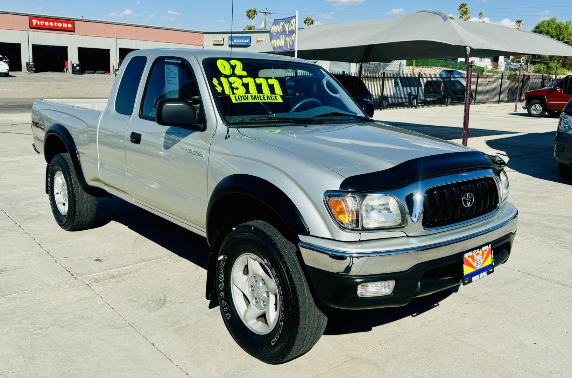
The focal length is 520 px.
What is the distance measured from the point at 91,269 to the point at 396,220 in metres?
2.90

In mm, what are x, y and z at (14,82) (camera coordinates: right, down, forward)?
(-18240, -7190, 35062)

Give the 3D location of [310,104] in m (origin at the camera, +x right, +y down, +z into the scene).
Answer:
(0.20, -0.68, 4.21)

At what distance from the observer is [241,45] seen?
57.3 m

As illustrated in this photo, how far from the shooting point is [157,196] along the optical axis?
4121 millimetres

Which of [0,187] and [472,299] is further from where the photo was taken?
[0,187]

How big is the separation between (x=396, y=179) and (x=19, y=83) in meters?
36.5

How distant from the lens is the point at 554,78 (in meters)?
40.4

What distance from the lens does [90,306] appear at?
12.6 feet

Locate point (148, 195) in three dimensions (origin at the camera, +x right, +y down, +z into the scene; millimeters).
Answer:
(-1122, 50, 4242)

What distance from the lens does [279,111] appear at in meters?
3.96

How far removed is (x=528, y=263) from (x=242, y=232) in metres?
3.15

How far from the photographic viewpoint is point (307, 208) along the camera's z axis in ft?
9.13

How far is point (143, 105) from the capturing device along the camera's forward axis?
14.3ft

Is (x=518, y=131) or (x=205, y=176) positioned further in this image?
(x=518, y=131)

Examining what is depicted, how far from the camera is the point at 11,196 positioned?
22.7ft

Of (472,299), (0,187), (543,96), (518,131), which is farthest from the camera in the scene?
(543,96)

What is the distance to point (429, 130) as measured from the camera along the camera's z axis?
16.1 m

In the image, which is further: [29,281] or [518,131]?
[518,131]

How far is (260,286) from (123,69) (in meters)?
2.68

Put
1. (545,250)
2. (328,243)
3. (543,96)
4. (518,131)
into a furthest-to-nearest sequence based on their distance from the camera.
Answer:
(543,96) → (518,131) → (545,250) → (328,243)

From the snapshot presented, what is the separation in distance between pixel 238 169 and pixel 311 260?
837 millimetres

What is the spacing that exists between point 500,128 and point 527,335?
50.2ft
